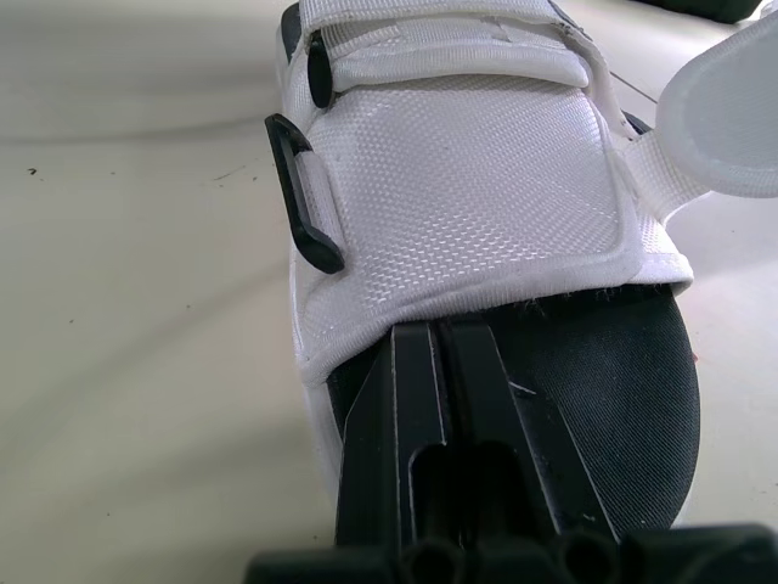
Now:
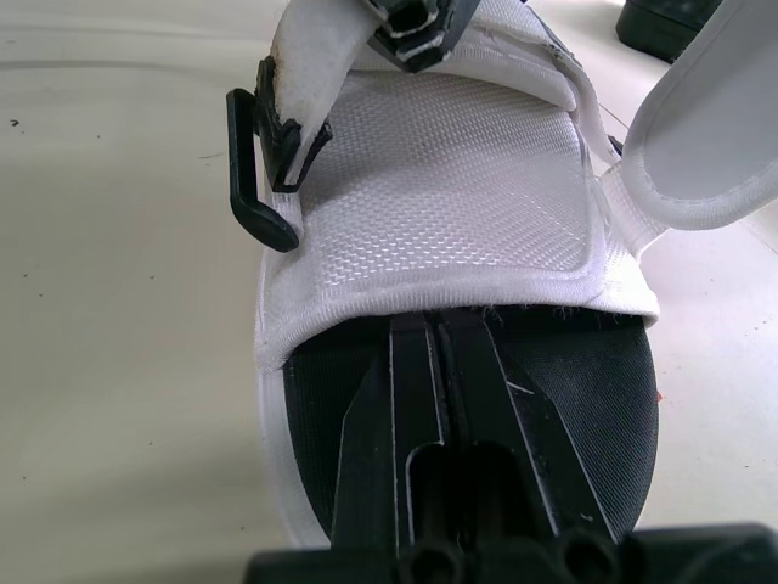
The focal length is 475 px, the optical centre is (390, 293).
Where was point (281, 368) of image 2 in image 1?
[325, 381]
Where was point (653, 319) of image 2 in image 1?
[687, 284]
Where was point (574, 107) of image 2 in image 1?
[586, 83]
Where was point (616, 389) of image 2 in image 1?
[659, 362]
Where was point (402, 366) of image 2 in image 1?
on the gripper
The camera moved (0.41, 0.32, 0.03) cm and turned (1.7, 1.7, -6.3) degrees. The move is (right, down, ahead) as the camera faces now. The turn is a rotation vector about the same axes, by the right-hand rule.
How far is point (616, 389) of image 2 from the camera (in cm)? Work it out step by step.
Same point in image 1: (659, 362)
Lens distortion: small
Without the rotation = (659, 362) rotated by (-1.7, -1.7, 6.3) degrees = (632, 403)
Disparity in x = 632 - 616 = 16 px
Pixels from centre = 632 - 390 = 242 px
Depth = (focal length * move right - pixels from centre * move ahead) / disparity = (475 * 0.41 - 242 * 0.03) / 16 = (194.75 - 7.26) / 16 = 187.49 / 16 = 11.7 cm
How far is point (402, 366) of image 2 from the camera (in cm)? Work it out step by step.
Same point in image 1: it moves with the camera, so can't triangulate
Depth ≈ 7.0 cm
